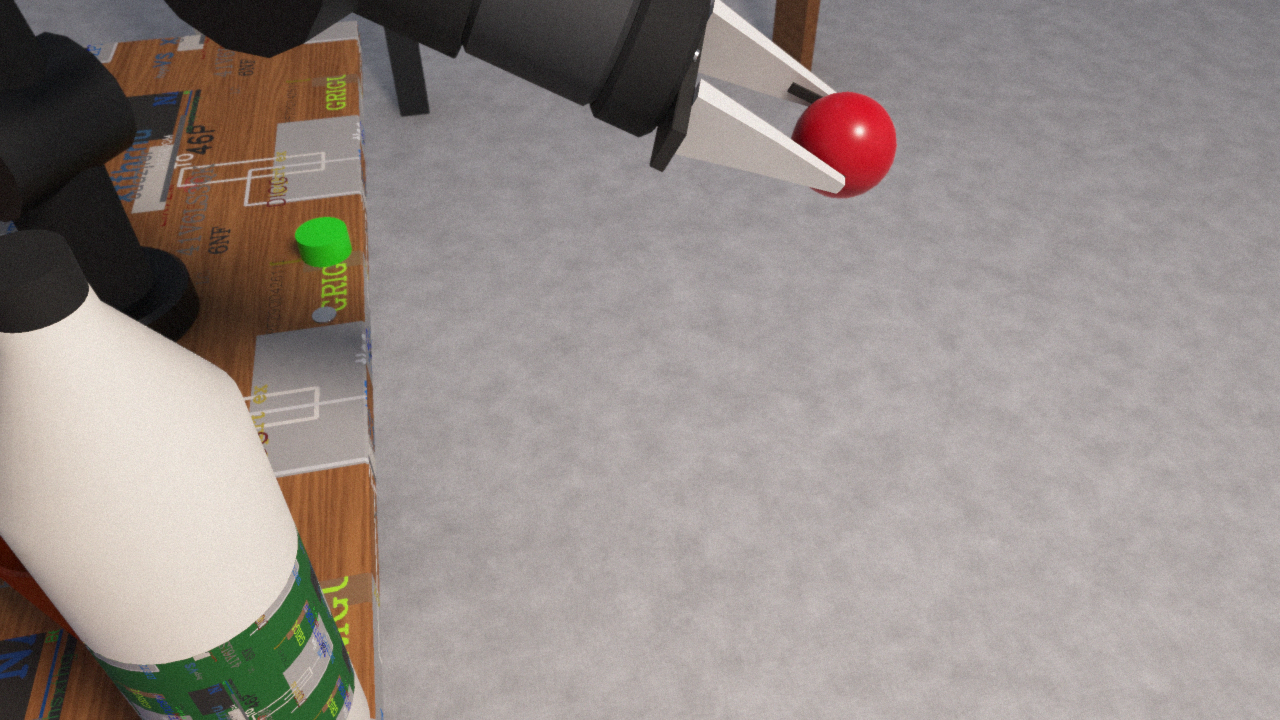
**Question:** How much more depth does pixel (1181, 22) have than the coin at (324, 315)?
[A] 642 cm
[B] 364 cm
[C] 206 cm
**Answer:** C

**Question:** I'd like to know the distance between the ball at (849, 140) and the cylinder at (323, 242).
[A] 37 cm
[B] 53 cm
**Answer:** B

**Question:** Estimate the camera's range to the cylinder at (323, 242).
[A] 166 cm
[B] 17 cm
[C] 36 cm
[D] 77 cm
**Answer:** D

